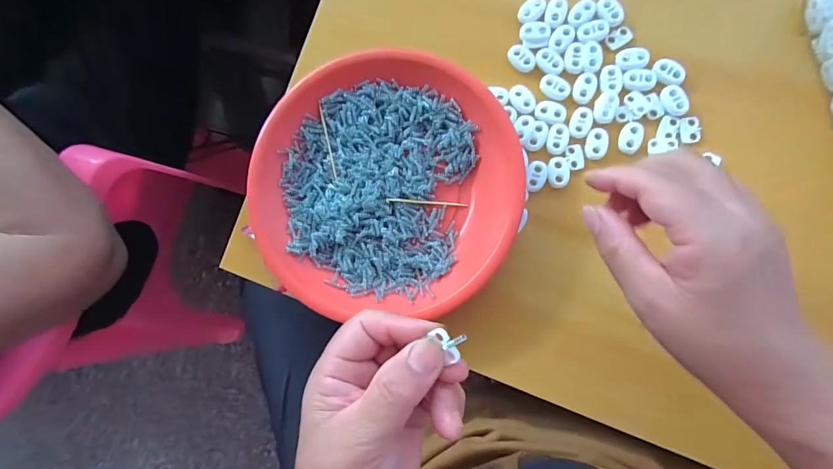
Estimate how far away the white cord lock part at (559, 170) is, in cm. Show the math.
Edges: (558, 156), (558, 188)
Physical size ~ 2.3 cm
Size in the image = 188 - 156 = 32 px
Focal length ~ 410 px
Distance from the camera = focal length * physical size / size in the image = 410 * 2.3 / 32 = 29.5 cm
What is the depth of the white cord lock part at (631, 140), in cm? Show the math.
Edges: (631, 121), (631, 154)
Physical size ~ 2.3 cm
Size in the image = 154 - 121 = 33 px
Distance from the camera = focal length * physical size / size in the image = 410 * 2.3 / 33 = 28.6 cm
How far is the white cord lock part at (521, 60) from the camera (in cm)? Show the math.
Edges: (507, 57), (535, 58)
Physical size ~ 2.1 cm
Size in the image = sqrt((535 - 507)**2 + (58 - 57)**2) = 28 px
Distance from the camera = focal length * physical size / size in the image = 410 * 2.1 / 28 = 30.8 cm
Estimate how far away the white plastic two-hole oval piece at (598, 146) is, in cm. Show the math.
Edges: (596, 127), (596, 160)
Physical size ~ 2.3 cm
Size in the image = 160 - 127 = 33 px
Distance from the camera = focal length * physical size / size in the image = 410 * 2.3 / 33 = 28.6 cm
